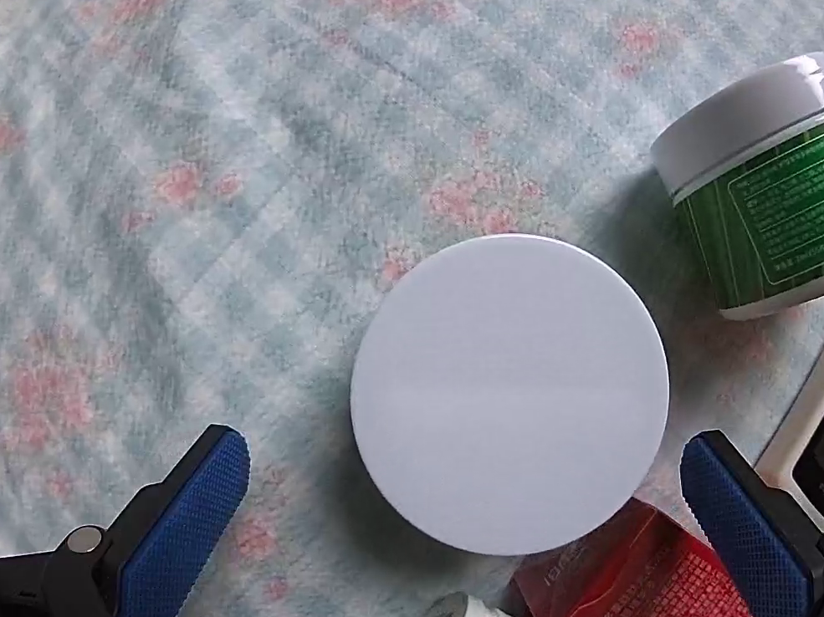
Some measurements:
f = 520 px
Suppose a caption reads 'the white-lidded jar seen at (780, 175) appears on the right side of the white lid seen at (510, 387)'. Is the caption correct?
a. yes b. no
a.
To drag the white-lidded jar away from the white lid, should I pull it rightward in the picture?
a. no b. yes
b.
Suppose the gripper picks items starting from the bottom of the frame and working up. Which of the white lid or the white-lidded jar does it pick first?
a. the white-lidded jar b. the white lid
b.
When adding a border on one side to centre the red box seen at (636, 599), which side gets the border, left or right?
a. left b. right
b.
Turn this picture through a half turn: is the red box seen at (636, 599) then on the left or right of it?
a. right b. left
b.
